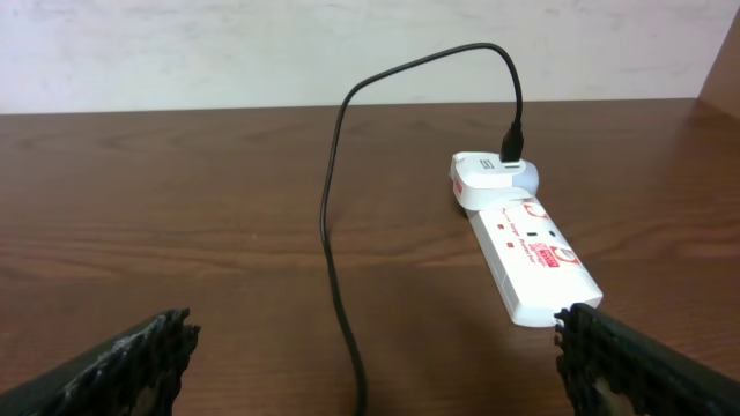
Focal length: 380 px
**My fingers vs the black plug: how far apart, left to right? Give it in cm. Return JSON. Count right as positive.**
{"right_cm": 12.3}

**My fingers vs the white adapter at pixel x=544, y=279: how far apart, left to right? Give it in cm. Return JSON. Positive means right.**
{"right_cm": 12.2}

**Determine the axial distance between the fingertips and the black plug. Give it in cm. Return JSON.**
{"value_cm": 24.0}

